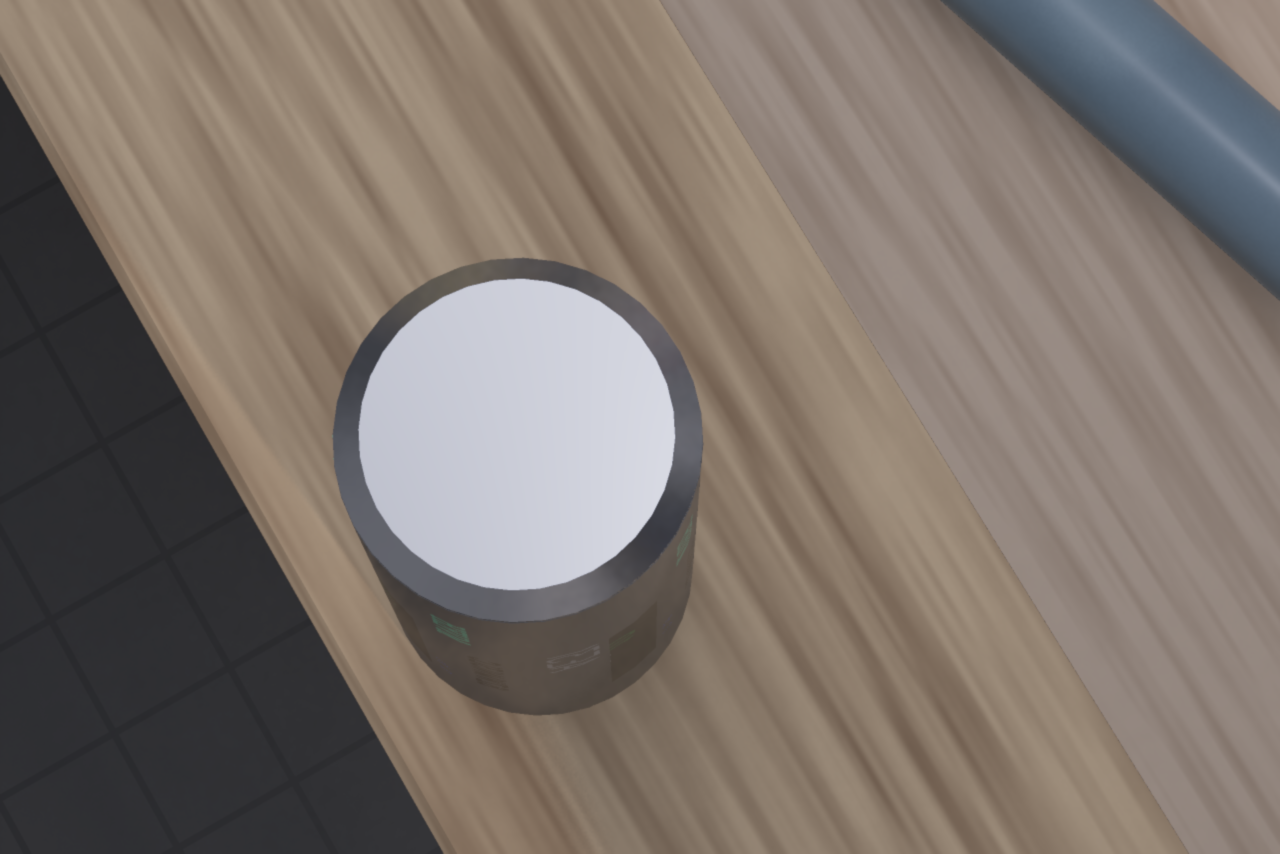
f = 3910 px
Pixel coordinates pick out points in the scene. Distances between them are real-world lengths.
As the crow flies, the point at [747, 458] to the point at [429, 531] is six inches.
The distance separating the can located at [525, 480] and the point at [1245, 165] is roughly seven inches.
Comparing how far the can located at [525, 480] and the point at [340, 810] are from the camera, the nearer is the can located at [525, 480].
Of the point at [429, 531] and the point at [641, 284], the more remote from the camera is the point at [641, 284].
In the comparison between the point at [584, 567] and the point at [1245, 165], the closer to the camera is the point at [584, 567].
